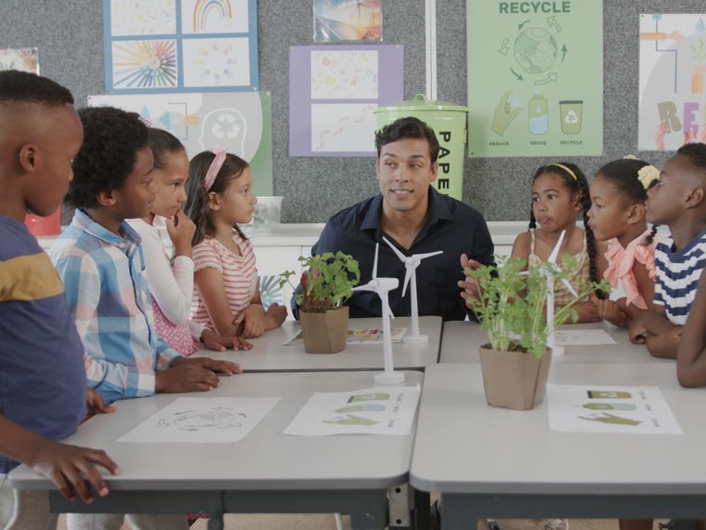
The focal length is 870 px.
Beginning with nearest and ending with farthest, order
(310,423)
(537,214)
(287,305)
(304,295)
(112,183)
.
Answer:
(310,423) < (112,183) < (304,295) < (537,214) < (287,305)

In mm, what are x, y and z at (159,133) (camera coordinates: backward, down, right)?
(-1813, -270, -396)

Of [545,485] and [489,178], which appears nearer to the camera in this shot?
[545,485]

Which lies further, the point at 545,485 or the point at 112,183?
the point at 112,183

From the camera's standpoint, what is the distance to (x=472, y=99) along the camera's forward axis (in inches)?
120

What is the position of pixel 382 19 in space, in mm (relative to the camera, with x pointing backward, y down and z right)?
(-3053, -857, 103)

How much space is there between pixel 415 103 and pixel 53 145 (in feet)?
5.84

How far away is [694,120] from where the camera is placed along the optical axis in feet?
9.73

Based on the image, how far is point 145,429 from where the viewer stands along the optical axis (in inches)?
47.3

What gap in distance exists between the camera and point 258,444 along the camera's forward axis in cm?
112

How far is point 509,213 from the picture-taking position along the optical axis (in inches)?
122

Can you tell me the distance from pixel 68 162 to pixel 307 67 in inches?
79.9

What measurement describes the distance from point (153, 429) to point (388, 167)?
1.22m

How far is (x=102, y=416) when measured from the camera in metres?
1.28

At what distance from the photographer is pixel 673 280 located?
5.77ft

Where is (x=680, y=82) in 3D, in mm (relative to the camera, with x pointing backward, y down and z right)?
(-2965, -631, 1132)

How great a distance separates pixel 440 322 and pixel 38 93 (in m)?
1.18

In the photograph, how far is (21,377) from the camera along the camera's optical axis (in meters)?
1.14

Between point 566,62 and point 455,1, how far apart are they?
0.44m

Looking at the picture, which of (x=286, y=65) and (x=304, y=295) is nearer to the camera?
(x=304, y=295)

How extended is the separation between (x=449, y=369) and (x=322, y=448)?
1.53ft

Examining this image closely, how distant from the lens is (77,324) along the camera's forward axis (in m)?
1.34

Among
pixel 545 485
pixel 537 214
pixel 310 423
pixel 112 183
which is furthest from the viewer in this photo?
pixel 537 214
